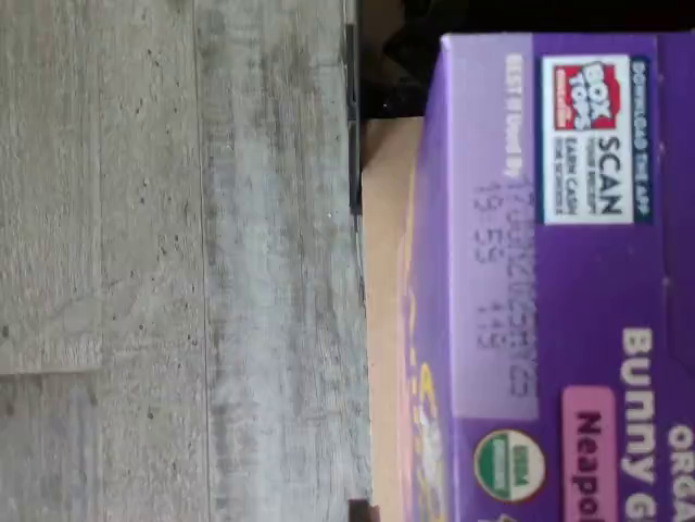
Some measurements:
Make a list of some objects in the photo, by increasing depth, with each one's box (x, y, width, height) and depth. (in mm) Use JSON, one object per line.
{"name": "purple cracker box", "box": [400, 34, 295, 488], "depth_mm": 94}
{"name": "brown cardboard box", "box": [363, 119, 58, 403], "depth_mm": 300}

